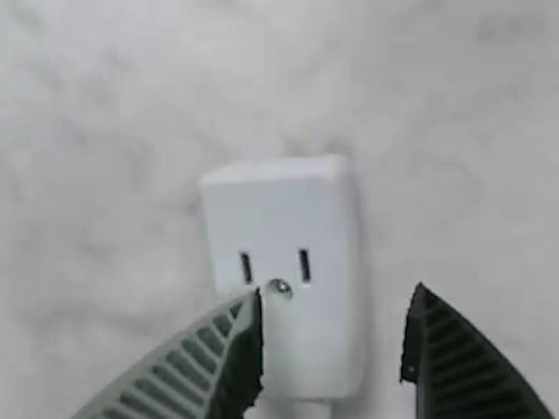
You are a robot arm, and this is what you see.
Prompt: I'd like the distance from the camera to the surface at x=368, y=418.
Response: Around 0.143 m.

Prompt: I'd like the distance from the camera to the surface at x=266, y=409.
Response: Around 0.146 m.

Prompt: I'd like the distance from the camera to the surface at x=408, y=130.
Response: Around 0.128 m.

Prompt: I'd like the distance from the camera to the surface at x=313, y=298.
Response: Around 0.132 m.

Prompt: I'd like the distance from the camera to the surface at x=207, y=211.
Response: Around 0.132 m.

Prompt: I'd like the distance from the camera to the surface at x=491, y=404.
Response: Around 0.098 m.

